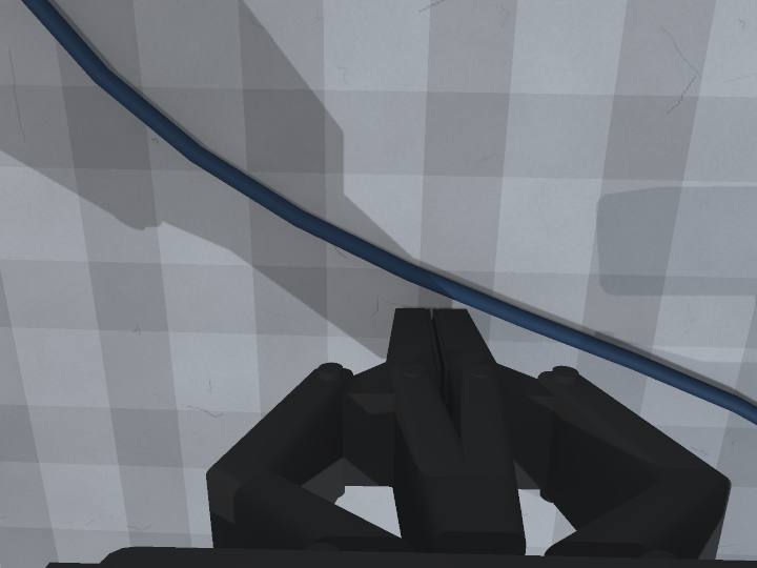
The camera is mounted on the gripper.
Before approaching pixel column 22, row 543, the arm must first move thirteen centimetres to the left and seven centimetres down.
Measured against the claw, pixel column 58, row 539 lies left.
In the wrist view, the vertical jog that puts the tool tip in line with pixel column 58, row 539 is seven centimetres down.
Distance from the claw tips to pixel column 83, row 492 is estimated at twelve centimetres.
